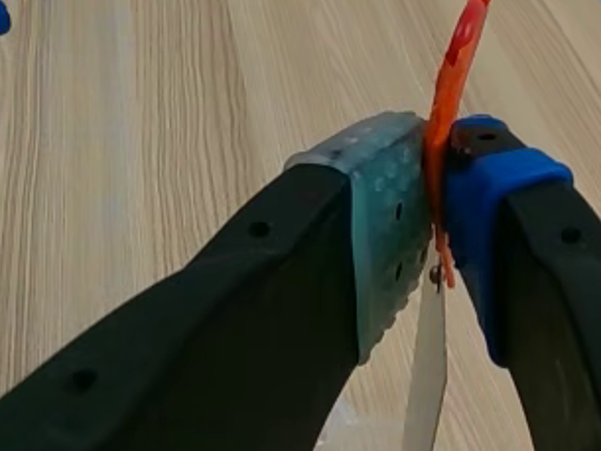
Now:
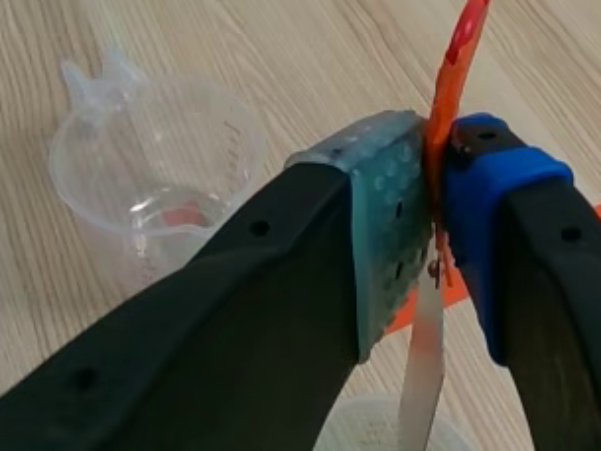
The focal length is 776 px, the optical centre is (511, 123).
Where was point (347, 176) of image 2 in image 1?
on the gripper
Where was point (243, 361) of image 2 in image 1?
on the gripper
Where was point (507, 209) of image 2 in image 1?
on the gripper
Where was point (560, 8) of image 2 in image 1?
out of view
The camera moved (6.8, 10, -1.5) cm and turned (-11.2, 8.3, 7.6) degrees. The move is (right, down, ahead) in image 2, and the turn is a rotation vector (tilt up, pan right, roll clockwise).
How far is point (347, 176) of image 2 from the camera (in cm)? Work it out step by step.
In image 1: it moves with the camera, so can't triangulate
Depth ~ 10.0 cm
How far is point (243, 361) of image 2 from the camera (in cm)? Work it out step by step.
In image 1: it moves with the camera, so can't triangulate
Depth ~ 7.6 cm
